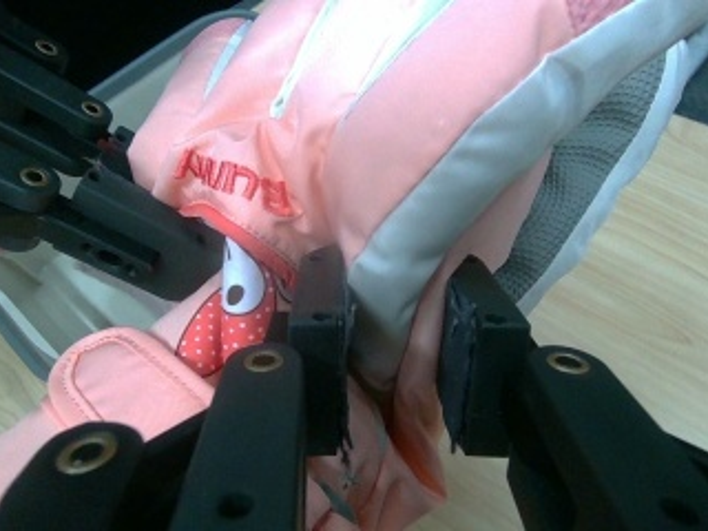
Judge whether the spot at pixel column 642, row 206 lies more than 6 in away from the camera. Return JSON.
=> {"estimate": true}
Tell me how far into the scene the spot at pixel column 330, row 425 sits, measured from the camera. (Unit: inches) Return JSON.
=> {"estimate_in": 3.0}
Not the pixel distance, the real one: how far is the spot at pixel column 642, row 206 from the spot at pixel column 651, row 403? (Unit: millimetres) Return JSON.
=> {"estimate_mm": 144}
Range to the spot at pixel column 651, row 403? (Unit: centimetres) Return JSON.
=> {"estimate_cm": 26.7}
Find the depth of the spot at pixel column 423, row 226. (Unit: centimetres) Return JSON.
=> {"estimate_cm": 8.0}
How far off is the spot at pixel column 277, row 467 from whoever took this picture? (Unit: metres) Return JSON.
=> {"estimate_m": 0.050}
